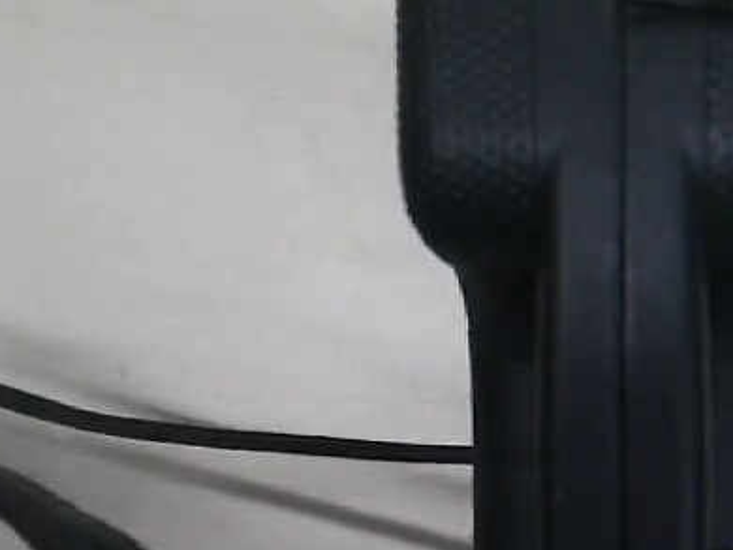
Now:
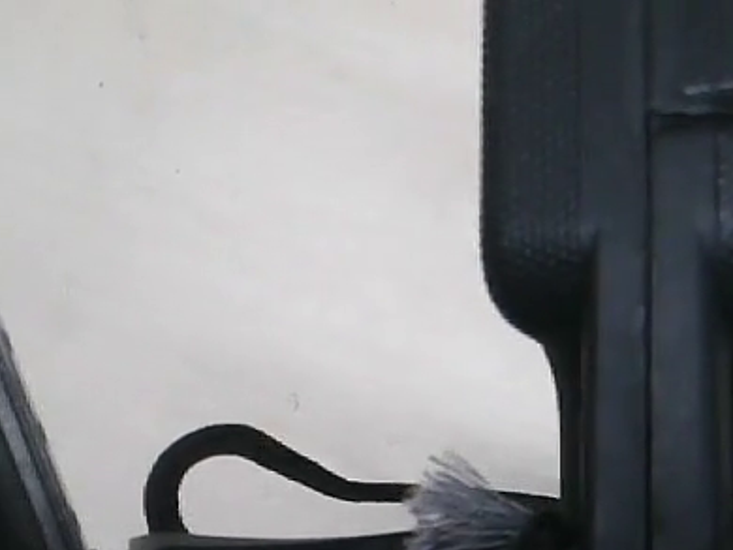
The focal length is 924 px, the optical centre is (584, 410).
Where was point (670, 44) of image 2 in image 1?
out of view
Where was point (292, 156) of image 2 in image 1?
[57, 115]
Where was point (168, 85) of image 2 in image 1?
out of view
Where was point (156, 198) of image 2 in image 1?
out of view
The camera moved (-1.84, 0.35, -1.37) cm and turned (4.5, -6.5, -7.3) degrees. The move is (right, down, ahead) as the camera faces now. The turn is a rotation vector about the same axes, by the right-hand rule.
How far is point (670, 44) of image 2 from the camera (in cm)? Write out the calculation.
Match in image 1: out of view, so can't triangulate
Estimated depth ≈ 11.2 cm
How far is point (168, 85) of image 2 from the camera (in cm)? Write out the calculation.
Match in image 1: out of view, so can't triangulate
Estimated depth ≈ 39.4 cm
